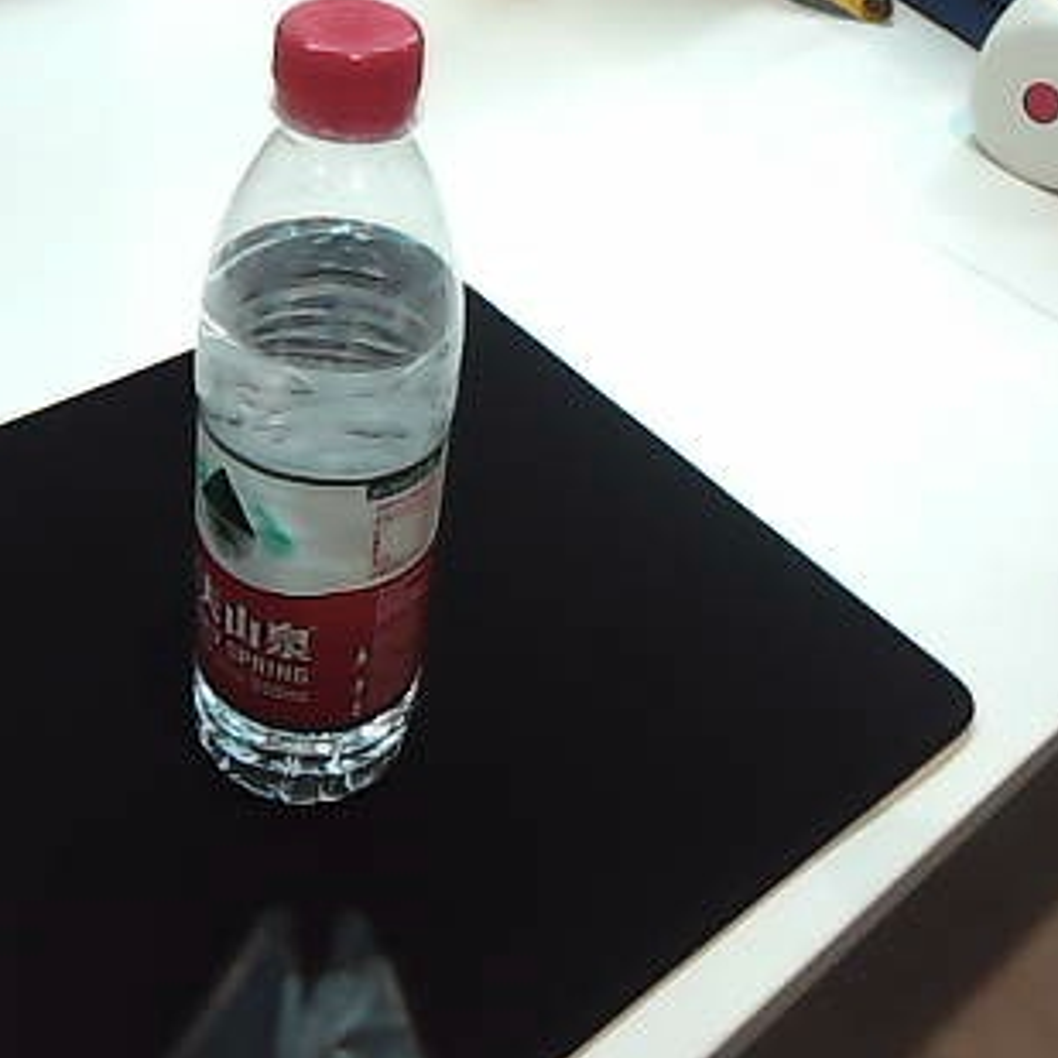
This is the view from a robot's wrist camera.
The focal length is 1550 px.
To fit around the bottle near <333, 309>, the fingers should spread 2.4 in.
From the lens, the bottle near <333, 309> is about 13.6 in away.
